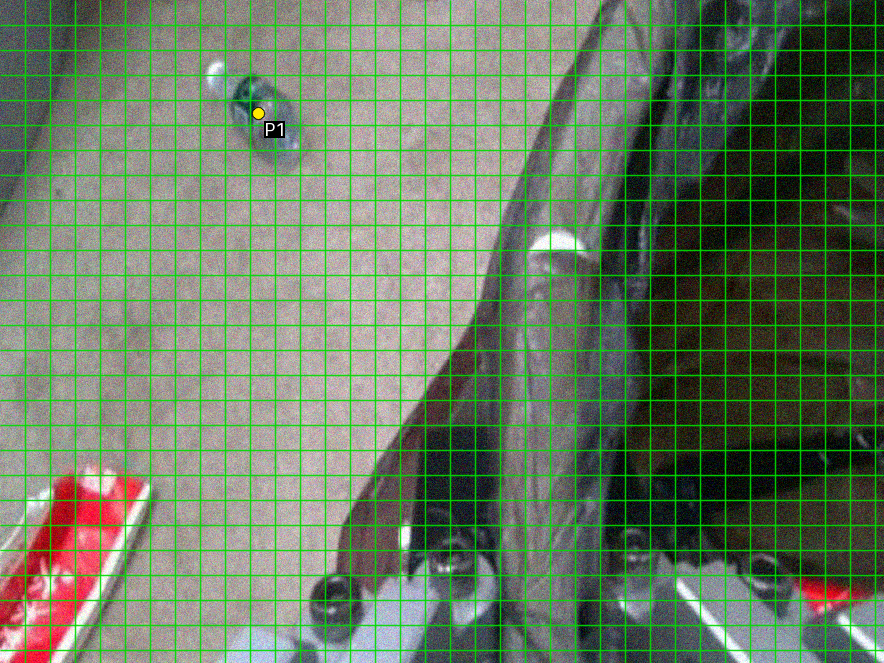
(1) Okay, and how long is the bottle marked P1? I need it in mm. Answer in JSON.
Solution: {"estimate_mm": 153}
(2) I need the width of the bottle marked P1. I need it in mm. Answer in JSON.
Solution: {"estimate_mm": 65}
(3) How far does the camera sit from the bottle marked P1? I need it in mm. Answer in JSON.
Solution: {"estimate_mm": 707}
